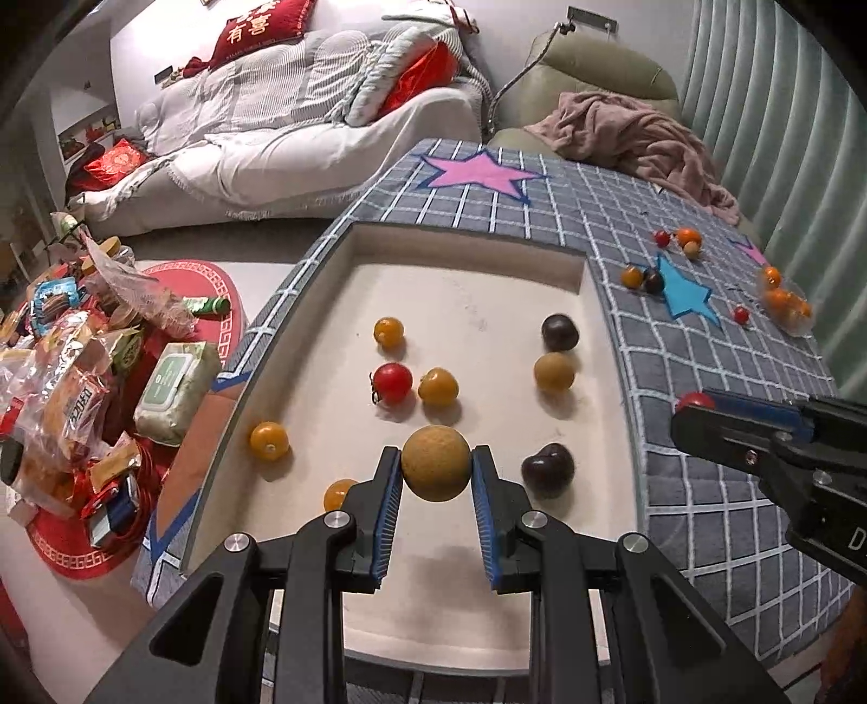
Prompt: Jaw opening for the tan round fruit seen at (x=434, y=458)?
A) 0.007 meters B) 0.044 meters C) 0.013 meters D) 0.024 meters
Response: D

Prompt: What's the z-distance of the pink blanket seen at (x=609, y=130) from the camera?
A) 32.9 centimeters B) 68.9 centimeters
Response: B

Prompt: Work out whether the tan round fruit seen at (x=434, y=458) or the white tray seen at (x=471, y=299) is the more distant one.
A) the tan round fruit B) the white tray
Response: B

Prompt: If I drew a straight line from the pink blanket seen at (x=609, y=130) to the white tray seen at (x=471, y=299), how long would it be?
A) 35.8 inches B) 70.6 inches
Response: A

